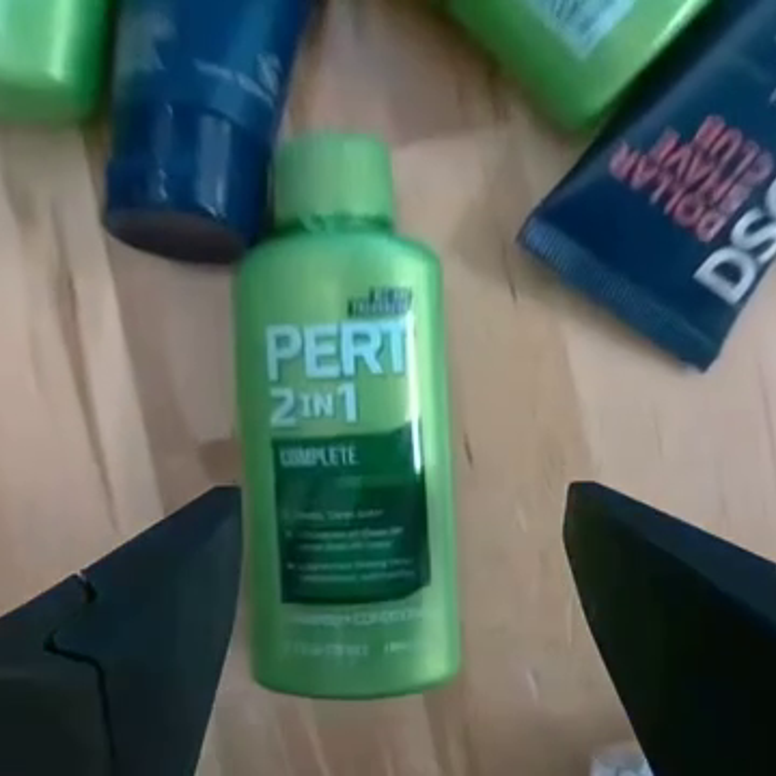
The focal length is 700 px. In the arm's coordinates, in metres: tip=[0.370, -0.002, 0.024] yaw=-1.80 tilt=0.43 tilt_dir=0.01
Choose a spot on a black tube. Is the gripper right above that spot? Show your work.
Black tube: at (736, 160)
Spot straight below the gripper: (417, 503)
Offset right in the picture ≈ 0.056 m
Offset up in the picture ≈ 0.060 m
Picture right, in the arm's axes = (cos(yaw), sin(yaw)) = (cos(-1.80), sin(-1.80)) = (-0.227, -0.974)
Picture up, in the arm's axes = (-sin(yaw), cos(yaw)) = (0.974, -0.227)
Move = offset right * picture right + offset up * picture up = 0.056 * (-0.227, -0.974) + 0.060 * (0.974, -0.227) = (0.046, -0.068) m
New position = tip + move = (0.370, -0.002) + (0.046, -0.068) = (0.416, -0.070) m
Distance to move = sqrt(0.046^2 + (-0.068)^2) = 0.082 m
Lined up (within 0.02 m)? 0.082 >= 0.02, so no
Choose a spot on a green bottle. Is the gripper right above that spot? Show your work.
Green bottle: at (345, 410)
Spot straight below the gripper: (417, 503)
Offset right in the picture ≈ -0.011 m
Offset up in the picture ≈ 0.016 m
Picture right, in the arm's axes = (cos(yaw), sin(yaw)) = (cos(-1.80), sin(-1.80)) = (-0.227, -0.974)
Picture up, in the arm's axes = (-sin(yaw), cos(yaw)) = (0.974, -0.227)
Move = offset right * picture right + offset up * picture up = -0.011 * (-0.227, -0.974) + 0.016 * (0.974, -0.227) = (0.018, 0.007) m
New position = tip + move = (0.370, -0.002) + (0.018, 0.007) = (0.388, 0.005) m
Distance to move = sqrt(0.018^2 + 0.007^2) = 0.019 m
Lined up (within 0.02 m)? 0.019 < 0.02, so yes
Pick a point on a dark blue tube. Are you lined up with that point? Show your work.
Dark blue tube: at (195, 119)
Spot straight below the gripper: (417, 503)
Offset right in the picture ≈ -0.038 m
Offset up in the picture ≈ 0.065 m
Picture right, in the arm's axes = (cos(yaw), sin(yaw)) = (cos(-1.80), sin(-1.80)) = (-0.227, -0.974)
Picture up, in the arm's axes = (-sin(yaw), cos(yaw)) = (0.974, -0.227)
Move = offset right * picture right + offset up * picture up = -0.038 * (-0.227, -0.974) + 0.065 * (0.974, -0.227) = (0.072, 0.022) m
New position = tip + move = (0.370, -0.002) + (0.072, 0.022) = (0.442, 0.020) m
Distance to move = sqrt(0.072^2 + 0.022^2) = 0.075 m
Lined up (within 0.02 m)? 0.075 >= 0.02, so no
